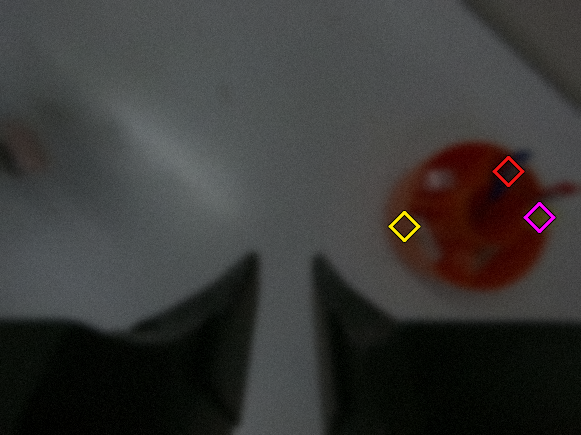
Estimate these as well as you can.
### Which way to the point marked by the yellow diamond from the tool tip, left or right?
right

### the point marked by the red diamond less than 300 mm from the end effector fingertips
Yep.

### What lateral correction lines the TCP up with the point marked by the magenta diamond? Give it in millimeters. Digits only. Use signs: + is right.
+242

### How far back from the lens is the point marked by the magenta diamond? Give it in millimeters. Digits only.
346

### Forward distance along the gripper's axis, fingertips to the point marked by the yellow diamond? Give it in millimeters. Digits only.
139

